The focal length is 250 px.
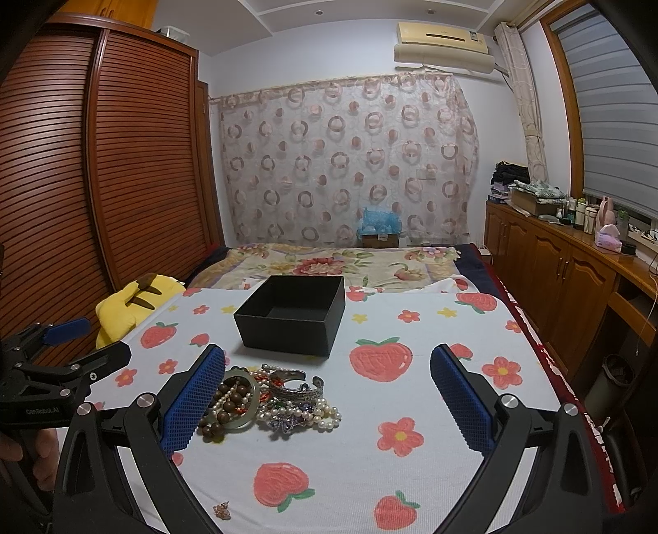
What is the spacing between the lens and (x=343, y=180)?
2.054 metres

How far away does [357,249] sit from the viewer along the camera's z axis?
1484 millimetres

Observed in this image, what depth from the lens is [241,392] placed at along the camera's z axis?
0.808ft

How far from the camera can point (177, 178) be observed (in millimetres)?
1077

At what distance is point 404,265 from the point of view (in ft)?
4.156

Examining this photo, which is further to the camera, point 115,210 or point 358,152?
point 358,152

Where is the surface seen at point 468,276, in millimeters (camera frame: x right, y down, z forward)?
(652, -6, 1052)

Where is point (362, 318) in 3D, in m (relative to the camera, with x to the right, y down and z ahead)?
(0.053, 0.064, 0.388)

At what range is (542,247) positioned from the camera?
1100 millimetres

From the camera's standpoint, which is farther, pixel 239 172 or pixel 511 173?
pixel 239 172

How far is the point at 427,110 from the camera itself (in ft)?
5.420

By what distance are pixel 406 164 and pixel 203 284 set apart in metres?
1.777

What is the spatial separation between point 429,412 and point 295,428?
0.138 meters

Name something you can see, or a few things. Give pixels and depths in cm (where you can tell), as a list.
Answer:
- small loose trinket [222,510]
- pale green bangle [243,397]
- pearl strand [325,413]
- silver cuff [302,390]: 23.7 cm

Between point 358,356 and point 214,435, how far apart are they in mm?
199

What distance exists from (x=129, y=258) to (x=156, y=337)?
2.297 feet

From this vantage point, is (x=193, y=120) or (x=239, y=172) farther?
(x=239, y=172)

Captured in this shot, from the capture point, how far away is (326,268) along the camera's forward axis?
4.337ft
